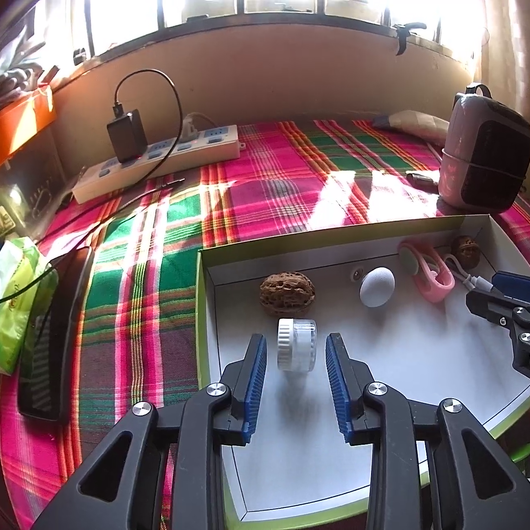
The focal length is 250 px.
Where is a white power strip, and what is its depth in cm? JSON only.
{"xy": [197, 151], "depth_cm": 26.4}
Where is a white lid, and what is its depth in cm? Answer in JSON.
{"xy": [297, 343], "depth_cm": 11.6}
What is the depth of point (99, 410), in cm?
10.7
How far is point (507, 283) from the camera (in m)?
0.14
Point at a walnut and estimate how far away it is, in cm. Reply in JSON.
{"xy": [287, 293], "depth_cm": 13.2}
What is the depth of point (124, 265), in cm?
17.9
